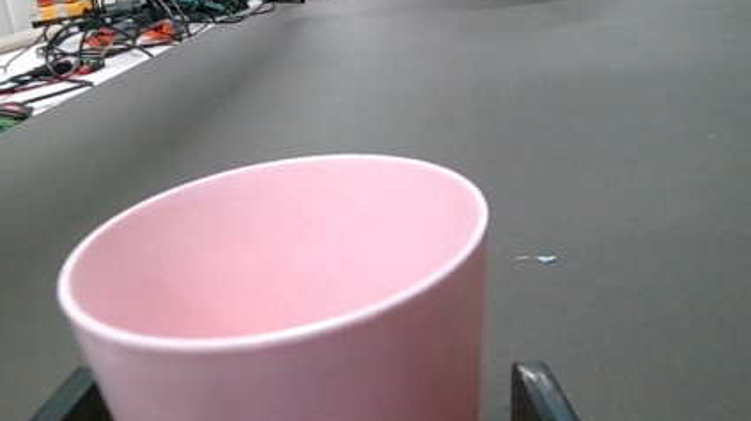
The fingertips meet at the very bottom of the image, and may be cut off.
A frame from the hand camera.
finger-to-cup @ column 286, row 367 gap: 84mm
